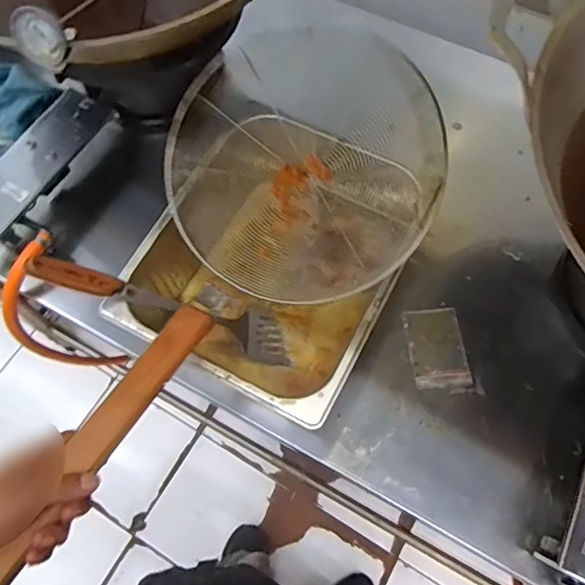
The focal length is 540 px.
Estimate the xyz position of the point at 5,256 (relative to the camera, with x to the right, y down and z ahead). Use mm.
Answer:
(-396, -50, 745)

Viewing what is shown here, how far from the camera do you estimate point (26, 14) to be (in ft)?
1.581

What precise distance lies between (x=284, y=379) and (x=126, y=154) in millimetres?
439

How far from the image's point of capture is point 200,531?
1.420 metres

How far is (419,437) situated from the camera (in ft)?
2.148

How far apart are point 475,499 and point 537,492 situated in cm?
7.3

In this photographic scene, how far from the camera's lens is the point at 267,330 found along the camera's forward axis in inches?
26.78

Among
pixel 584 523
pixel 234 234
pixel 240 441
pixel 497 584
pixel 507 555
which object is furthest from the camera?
pixel 240 441

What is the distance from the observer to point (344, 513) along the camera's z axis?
140.9 centimetres

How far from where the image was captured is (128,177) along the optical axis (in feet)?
2.788

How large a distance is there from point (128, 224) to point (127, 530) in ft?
3.003

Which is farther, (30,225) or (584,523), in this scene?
(30,225)

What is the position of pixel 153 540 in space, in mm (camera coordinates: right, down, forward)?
(-364, 649, 1414)

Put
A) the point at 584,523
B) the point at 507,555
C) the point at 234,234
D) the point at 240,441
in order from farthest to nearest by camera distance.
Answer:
the point at 240,441
the point at 234,234
the point at 507,555
the point at 584,523

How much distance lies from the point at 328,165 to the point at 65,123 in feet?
1.309

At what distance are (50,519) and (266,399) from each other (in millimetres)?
208

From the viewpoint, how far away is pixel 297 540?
1.391 meters

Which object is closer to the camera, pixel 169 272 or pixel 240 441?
pixel 169 272

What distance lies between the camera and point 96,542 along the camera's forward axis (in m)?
1.384

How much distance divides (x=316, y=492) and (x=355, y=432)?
0.846 m

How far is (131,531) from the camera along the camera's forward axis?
4.629ft

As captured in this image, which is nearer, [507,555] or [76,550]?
[507,555]

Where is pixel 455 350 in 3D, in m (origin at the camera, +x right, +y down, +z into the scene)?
(0.208, 0.074, 0.690)
